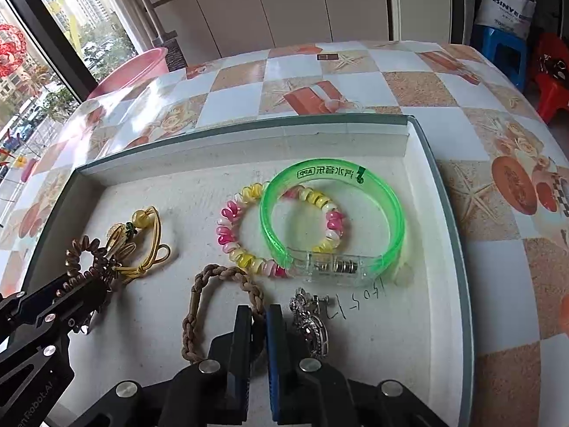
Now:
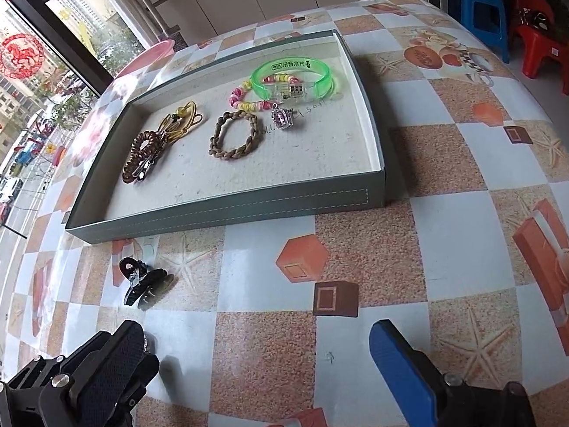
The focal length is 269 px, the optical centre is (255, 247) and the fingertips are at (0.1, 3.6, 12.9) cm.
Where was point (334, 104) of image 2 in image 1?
[398, 295]
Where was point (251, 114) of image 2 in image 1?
[254, 285]
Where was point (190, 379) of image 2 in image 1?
out of view
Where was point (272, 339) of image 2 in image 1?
out of view
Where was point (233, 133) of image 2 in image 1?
[219, 314]
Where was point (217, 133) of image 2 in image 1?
[193, 310]
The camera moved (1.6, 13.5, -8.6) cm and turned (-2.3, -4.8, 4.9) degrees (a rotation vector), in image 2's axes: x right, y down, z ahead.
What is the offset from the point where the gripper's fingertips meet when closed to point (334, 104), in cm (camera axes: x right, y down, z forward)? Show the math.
Match in image 1: (398, 295)
Lens distortion: too large to triangulate
Depth ≈ 20.1 cm
Right of the camera ≈ 6.8 cm
Down from the camera ≈ -12.3 cm
From the fingertips = (right, down, depth) - fingertips = (6.8, -12.3, 20.1) - (0.1, 3.6, 12.9) = (6.7, -15.9, 7.2) cm
Would closing now pinch that exact spot? no
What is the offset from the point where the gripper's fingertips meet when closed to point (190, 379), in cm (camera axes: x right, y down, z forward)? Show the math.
Match in image 1: out of view, so can't triangulate
Depth ≈ 15.6 cm
Right of the camera ≈ -4.2 cm
Down from the camera ≈ 8.6 cm
From the fingertips = (right, down, depth) - fingertips = (-4.2, 8.6, 15.6) - (0.1, 3.6, 12.9) = (-4.3, 5.0, 2.7) cm
Would closing now pinch that exact spot? no
